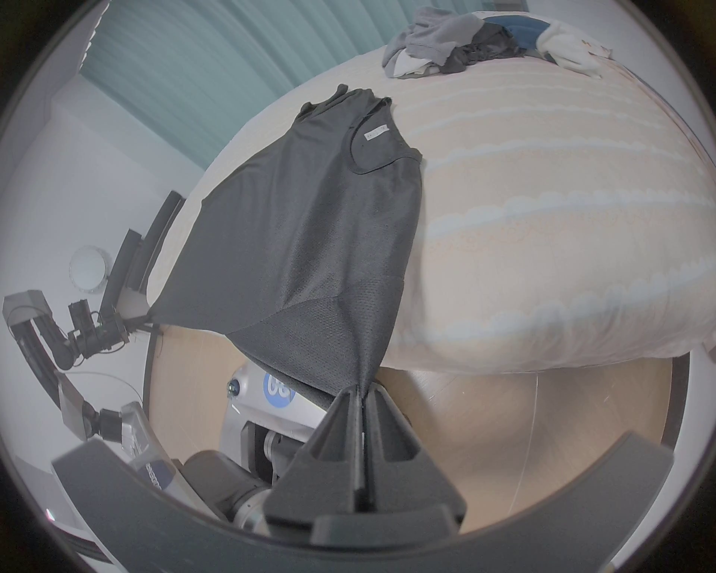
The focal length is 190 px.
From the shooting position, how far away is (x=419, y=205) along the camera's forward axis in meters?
0.144

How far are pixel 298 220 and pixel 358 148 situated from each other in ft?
0.369

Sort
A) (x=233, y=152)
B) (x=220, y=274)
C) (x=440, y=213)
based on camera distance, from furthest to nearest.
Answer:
(x=233, y=152), (x=220, y=274), (x=440, y=213)

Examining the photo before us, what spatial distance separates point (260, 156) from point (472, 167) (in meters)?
0.433

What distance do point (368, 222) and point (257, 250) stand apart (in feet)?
0.509

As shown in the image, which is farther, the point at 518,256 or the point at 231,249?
the point at 231,249

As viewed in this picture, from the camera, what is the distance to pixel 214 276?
0.263m

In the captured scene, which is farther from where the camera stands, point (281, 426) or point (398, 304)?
point (281, 426)

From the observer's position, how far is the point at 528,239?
100 millimetres

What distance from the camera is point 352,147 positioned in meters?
0.203

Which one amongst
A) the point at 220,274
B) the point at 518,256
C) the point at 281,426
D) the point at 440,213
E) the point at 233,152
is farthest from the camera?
the point at 233,152

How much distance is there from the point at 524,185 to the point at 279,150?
387 millimetres

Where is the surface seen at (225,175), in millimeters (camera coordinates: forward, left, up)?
(541, 467, 392)

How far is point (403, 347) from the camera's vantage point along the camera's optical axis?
0.458 ft

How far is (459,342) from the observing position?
0.118m

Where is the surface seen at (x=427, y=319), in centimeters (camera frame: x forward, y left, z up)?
(12.5, -4.7, -2.2)

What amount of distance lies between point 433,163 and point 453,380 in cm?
48.6

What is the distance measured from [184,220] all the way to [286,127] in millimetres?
623

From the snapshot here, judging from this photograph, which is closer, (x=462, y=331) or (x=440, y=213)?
(x=462, y=331)

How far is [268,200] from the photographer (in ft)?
0.838

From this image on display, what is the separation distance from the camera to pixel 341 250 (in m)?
0.164

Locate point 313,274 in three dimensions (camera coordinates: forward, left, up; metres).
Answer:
(0.170, 0.040, 0.011)

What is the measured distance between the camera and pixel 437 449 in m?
0.394
